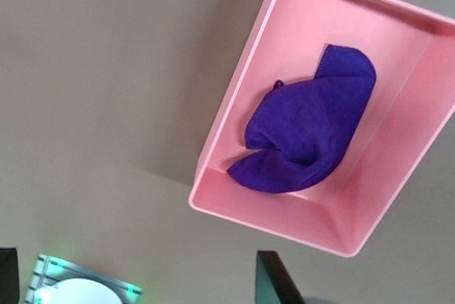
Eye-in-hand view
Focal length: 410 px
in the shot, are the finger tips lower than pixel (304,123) Yes
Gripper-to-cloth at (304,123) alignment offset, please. Right: 19.5cm and up: 0.1cm
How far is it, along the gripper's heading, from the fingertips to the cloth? 37.5cm
